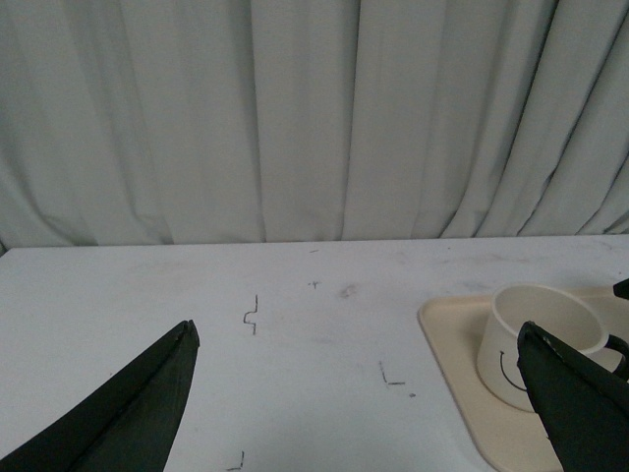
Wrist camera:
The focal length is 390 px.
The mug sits 35.9 centimeters from the gripper's fingertips.
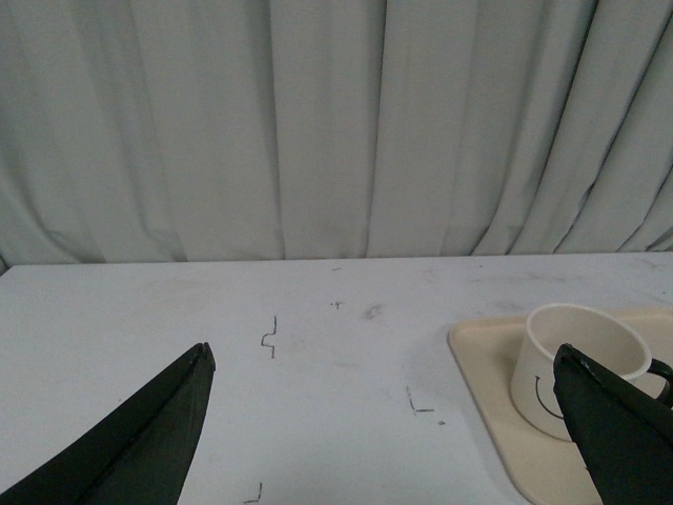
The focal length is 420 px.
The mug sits 35.6 centimeters from the gripper's fingertips.
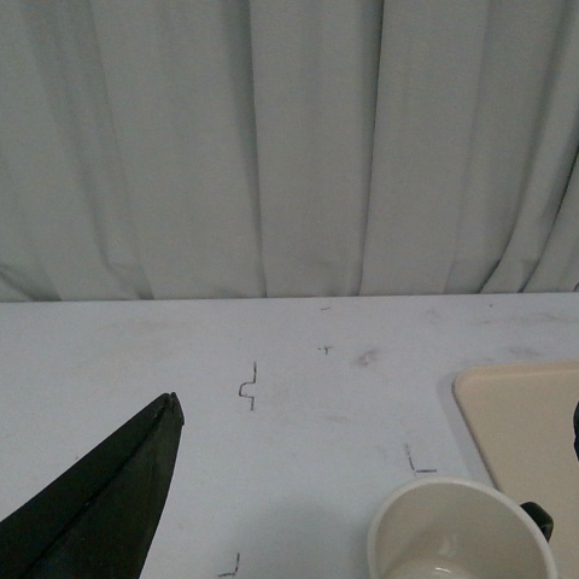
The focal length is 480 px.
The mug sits 24.5 centimeters from the gripper's fingertips.
